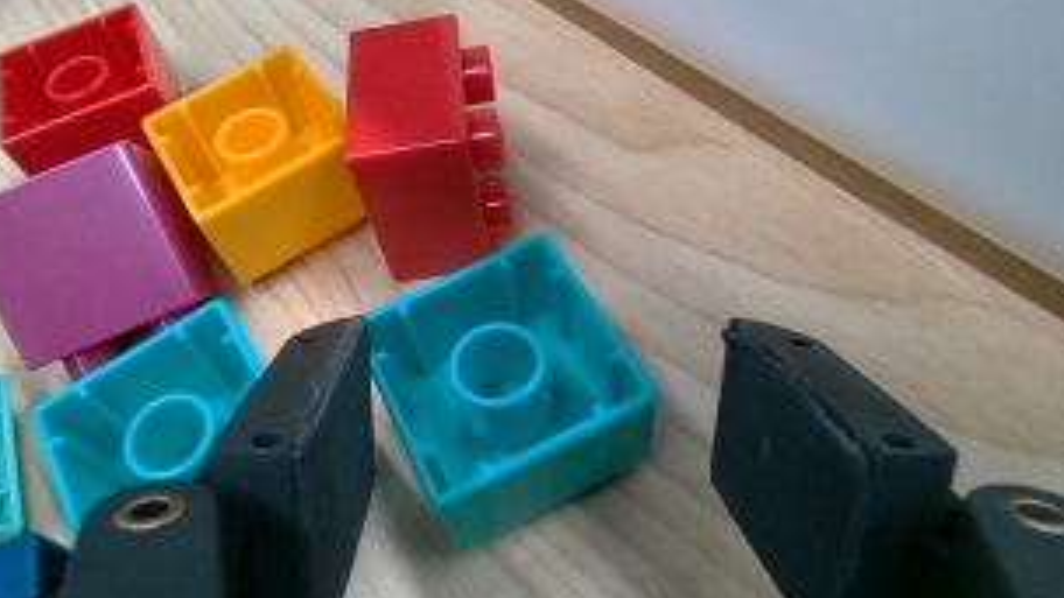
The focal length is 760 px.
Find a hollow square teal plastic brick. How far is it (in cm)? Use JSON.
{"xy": [495, 351], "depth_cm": 10.4}
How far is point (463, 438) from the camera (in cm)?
10.7
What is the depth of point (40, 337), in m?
0.125
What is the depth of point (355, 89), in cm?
12.2
